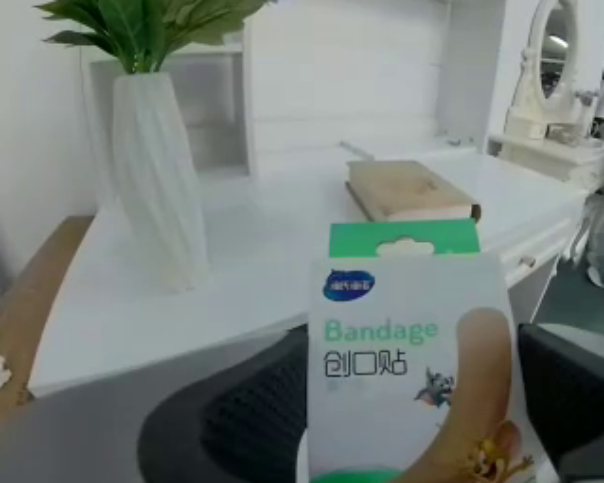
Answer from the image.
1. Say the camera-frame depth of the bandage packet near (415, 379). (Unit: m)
approximately 0.080 m
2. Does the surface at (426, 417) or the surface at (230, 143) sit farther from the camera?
the surface at (230, 143)
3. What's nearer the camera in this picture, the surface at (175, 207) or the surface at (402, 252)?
the surface at (402, 252)
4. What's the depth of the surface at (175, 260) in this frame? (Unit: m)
approximately 0.298 m
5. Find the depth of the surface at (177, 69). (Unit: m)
approximately 0.604 m
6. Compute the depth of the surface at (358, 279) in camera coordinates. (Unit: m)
approximately 0.097 m
